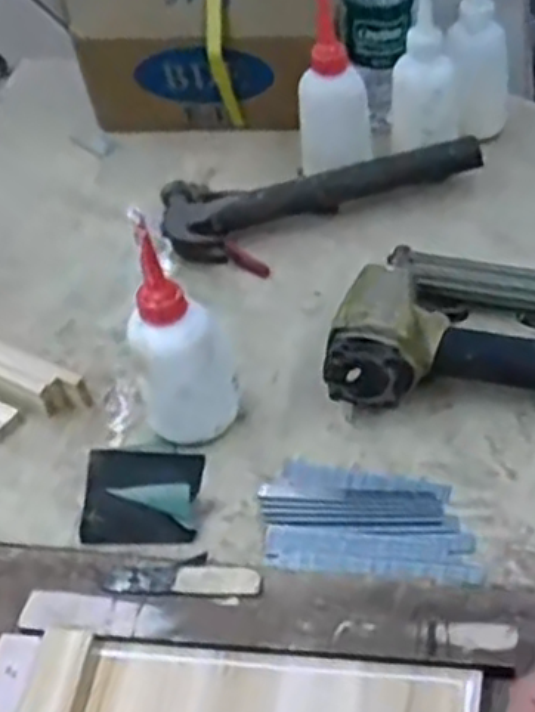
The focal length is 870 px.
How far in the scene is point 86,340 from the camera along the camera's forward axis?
2.317 ft

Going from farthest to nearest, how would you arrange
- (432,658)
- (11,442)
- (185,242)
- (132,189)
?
1. (132,189)
2. (185,242)
3. (11,442)
4. (432,658)

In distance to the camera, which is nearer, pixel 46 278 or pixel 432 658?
pixel 432 658

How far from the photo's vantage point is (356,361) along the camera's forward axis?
1.902 feet

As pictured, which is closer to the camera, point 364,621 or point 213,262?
point 364,621

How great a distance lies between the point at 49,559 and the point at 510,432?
31.6 centimetres

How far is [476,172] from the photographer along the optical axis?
77.9cm

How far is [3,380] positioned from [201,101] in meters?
0.355

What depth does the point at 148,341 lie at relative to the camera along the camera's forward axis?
56.4cm

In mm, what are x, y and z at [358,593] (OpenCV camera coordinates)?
(54, 142, 505)

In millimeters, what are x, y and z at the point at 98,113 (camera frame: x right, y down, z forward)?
(-153, -222, 908)

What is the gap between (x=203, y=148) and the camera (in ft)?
2.836

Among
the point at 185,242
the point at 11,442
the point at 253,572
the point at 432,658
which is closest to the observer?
the point at 432,658

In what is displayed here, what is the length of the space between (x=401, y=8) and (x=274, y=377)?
1.265 feet

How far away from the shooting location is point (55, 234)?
2.670ft

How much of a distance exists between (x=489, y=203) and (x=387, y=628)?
0.432 meters

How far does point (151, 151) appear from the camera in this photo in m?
0.878

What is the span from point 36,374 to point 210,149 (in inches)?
12.37

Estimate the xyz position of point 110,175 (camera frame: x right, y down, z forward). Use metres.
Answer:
(-0.138, -0.158, 0.864)

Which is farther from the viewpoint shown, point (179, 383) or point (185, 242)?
point (185, 242)

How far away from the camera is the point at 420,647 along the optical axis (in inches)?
17.99

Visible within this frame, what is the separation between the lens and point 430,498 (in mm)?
555

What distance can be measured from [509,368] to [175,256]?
30.0 centimetres
